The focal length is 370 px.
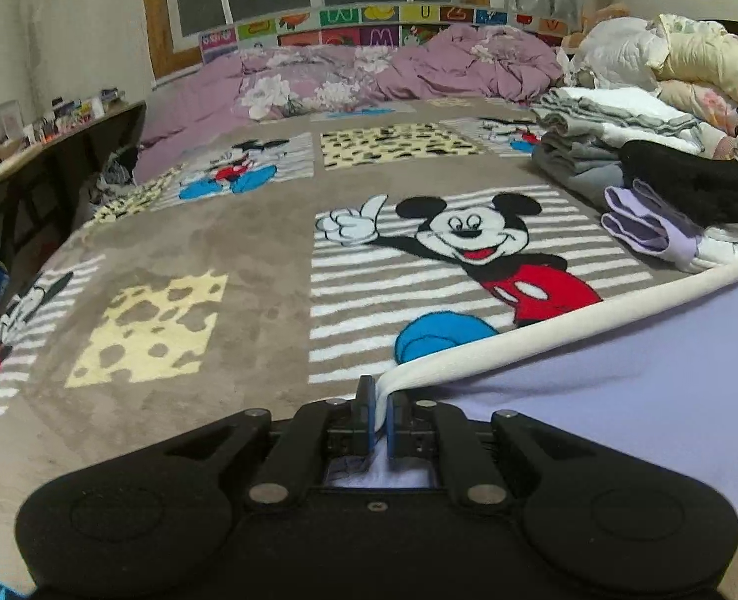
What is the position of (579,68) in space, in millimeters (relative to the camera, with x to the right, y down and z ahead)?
(741, -822, 958)

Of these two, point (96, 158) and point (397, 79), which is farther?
point (96, 158)

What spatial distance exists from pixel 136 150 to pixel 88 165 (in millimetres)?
419

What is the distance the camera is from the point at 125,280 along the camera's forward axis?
335mm

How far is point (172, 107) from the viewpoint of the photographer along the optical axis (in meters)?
1.151

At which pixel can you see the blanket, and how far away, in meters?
(218,239), 0.382 meters

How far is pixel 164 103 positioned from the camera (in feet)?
3.963

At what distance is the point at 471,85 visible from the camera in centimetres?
109.3

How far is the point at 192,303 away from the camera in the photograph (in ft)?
0.945

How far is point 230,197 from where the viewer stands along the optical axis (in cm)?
48.9

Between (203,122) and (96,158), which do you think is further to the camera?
(96,158)

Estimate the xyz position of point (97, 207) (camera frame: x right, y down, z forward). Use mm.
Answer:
(-1045, -354, 1105)

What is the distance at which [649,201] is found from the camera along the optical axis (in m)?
0.276

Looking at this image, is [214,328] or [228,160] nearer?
[214,328]

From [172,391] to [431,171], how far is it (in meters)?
0.423

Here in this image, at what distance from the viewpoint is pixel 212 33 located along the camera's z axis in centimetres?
111.1

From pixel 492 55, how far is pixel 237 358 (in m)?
1.424

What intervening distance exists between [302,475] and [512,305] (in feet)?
0.705
